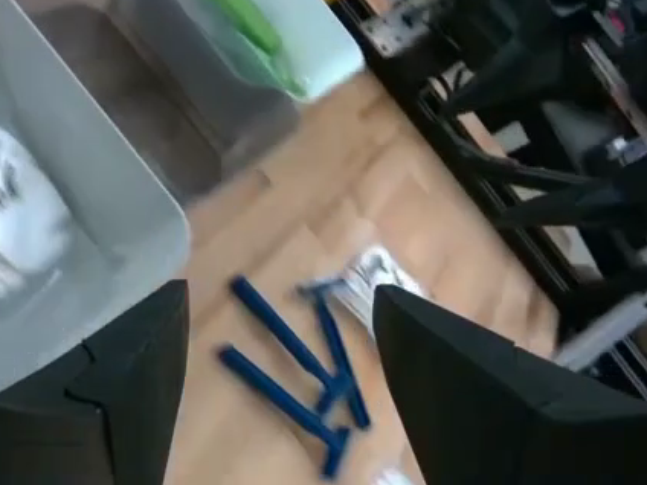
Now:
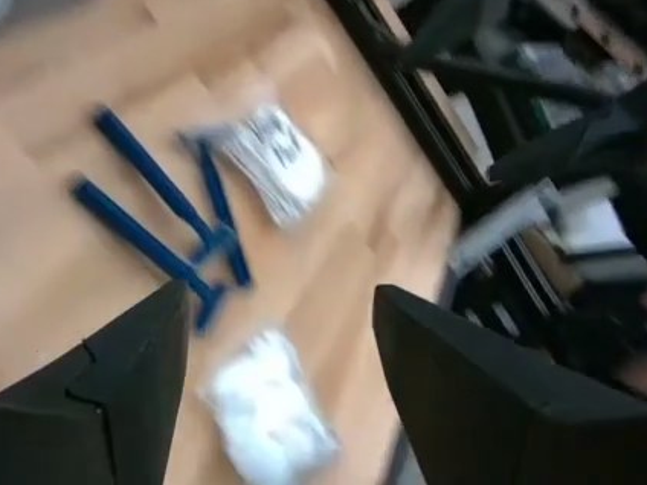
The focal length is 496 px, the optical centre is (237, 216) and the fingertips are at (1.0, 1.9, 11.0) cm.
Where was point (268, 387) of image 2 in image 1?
out of view
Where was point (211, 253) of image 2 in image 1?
[333, 400]
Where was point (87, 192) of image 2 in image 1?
[229, 355]
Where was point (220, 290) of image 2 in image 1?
[344, 435]
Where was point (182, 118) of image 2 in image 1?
[299, 271]
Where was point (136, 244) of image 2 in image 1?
[272, 399]
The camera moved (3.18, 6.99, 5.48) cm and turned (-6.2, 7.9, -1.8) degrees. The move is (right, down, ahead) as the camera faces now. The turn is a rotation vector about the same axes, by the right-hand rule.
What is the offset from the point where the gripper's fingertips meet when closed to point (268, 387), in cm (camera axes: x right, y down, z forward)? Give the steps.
In image 1: out of view, so can't triangulate
Estimated depth ≈ 29.0 cm
Right of the camera = (x − centre x) × depth ÷ focal length = (268 − 237) × 29.0 ÷ 496 = 1.8 cm
Down from the camera = (y − centre y) × depth ÷ focal length = (387 − 216) × 29.0 ÷ 496 = 10.0 cm
Offset = (right, down, depth) − fingertips = (1.8, 10.0, 29.0) − (1.0, 1.9, 11.0) = (0.8, 8.1, 18.0) cm
Between the fingers? no
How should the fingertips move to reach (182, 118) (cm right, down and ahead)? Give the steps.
In image 1: (299, 271)
Lens distortion: small
Without the rotation = (299, 271) rotated by (6.2, -7.9, 1.8) degrees = (229, 218)
Shift in y = 218 − 118 = 100 px
Pixels from centre = 218 − 216 = 2 px
Depth = (focal length × move down − pixels from centre × move ahead) ÷ shift = (496 × 6.99 − 2 × 5.48) ÷ 100 = (3467.04 − 10.96) ÷ 100 = 3456.08 ÷ 100 = 34.6 cm
Right of the camera = (x − centre x) × depth ÷ focal length = (182 − 237) × 34.6 ÷ 496 = -3.8 cm
Down from the camera = (y − centre y) × depth ÷ focal length = (118 − 216) × 34.6 ÷ 496 = -6.8 cm
Offset = (right, down, depth) − fingertips = (-3.8, -6.8, 34.6) − (1.0, 1.9, 11.0) = (-4.8, -8.7, 23.6) cm
Between the fingers? no
